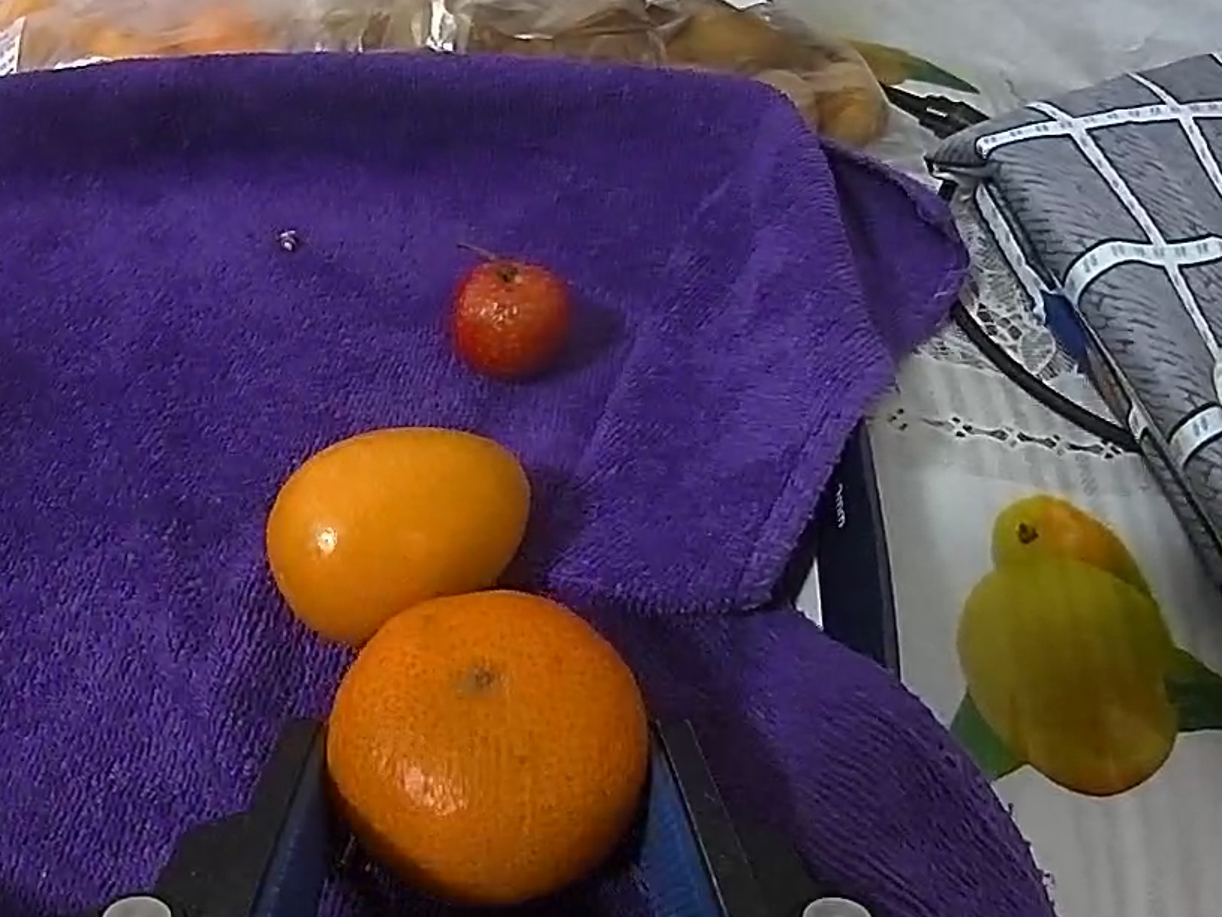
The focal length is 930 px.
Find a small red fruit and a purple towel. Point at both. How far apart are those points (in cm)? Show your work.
Small red fruit: pixel (506, 304), depth ≈ 16.6 cm
Purple towel: pixel (32, 339), depth ≈ 19.0 cm
Offset across the image ≈ 10.7 cm
Depth offset = 19.0 - 16.6 = 2.4 cm
Distance = √(offset across the image² + depth offset²) = √(10.7² + 2.4²) = 11.0 cm
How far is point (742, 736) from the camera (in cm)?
11.3
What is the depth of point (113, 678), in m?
0.141
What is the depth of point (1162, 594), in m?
0.150
